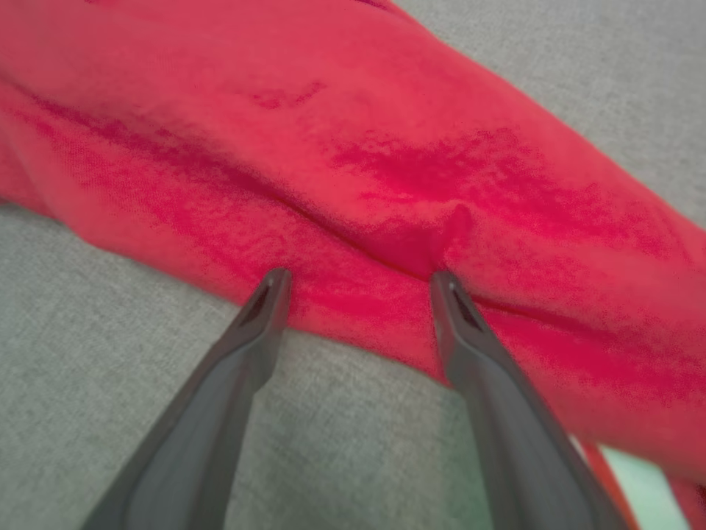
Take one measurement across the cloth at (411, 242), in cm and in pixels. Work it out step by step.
Physical size ~ 9.0 cm
Edges: (364, 349), (489, 71)
Size in the image = sqrt((489 - 364)**2 + (349 - 71)**2) = 305 px
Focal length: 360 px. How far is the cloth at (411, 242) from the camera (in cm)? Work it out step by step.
Distance from the camera = focal length * physical size / size in the image = 360 * 9.0 / 305 = 10.6 cm
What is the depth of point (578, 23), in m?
0.160
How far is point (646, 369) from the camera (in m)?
0.089
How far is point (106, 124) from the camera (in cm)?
11.3
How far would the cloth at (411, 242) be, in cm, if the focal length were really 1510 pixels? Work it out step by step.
Distance from the camera = focal length * physical size / size in the image = 1510 * 9.0 / 305 = 44.6 cm
